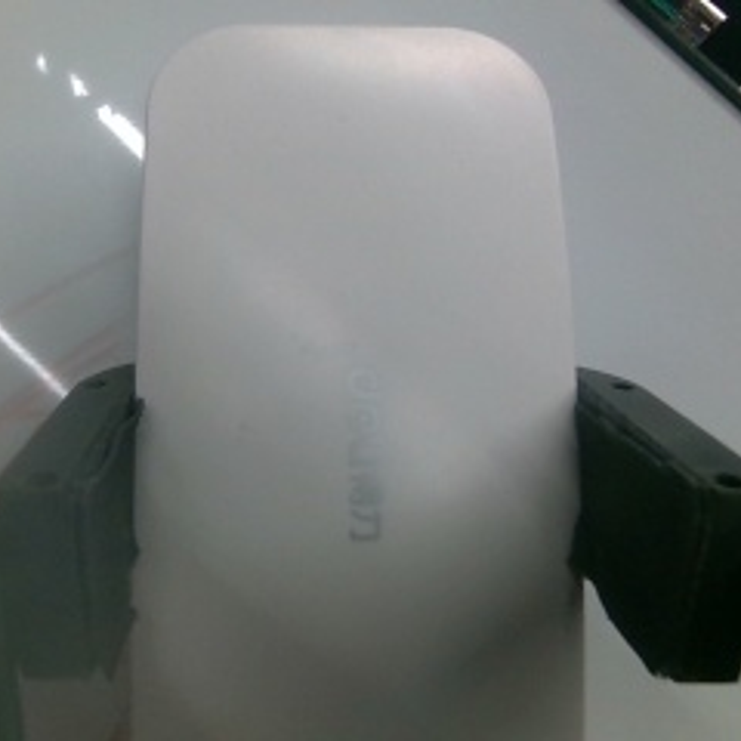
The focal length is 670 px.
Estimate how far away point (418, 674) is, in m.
0.084
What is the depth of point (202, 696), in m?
0.084
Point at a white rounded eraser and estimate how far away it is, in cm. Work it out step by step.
Pixel: (359, 603)
Edge pixels: (140, 384), (572, 384)
Size in the image = 572 − 140 = 432 px
True size ≈ 5.7 cm
Distance = focal length × true size / size in the image = 670 × 5.7 / 432 = 8.8 cm
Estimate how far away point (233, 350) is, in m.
0.088
